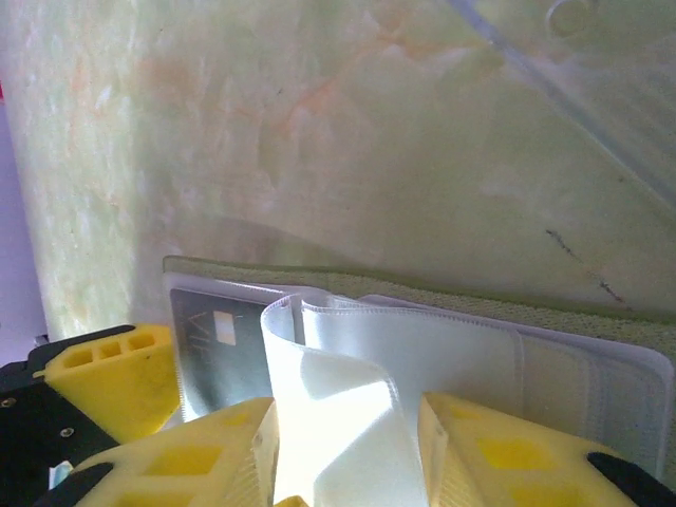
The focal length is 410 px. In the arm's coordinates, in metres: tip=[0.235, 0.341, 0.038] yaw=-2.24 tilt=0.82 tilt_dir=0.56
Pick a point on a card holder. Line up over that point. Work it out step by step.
Card holder: at (507, 306)
Where the gripper would land: (378, 398)
Gap right in the picture ≈ 0.024 m
Gap up in the picture ≈ 0.024 m
Picture right, in the arm's axes = (cos(yaw), sin(yaw)) = (cos(-2.24), sin(-2.24)) = (-0.620, -0.784)
Picture up, in the arm's axes = (-sin(yaw), cos(yaw)) = (0.784, -0.620)
Move = gap right * picture right + gap up * picture up = 0.024 * (-0.620, -0.784) + 0.024 * (0.784, -0.620) = (0.004, -0.034) m
New position = tip + move = (0.235, 0.341) + (0.004, -0.034) = (0.239, 0.307) m
Length of the move = sqrt(0.004^2 + (-0.034)^2) = 0.034 m
Lined up already (within 0.02 m)? 0.034 >= 0.02, so no
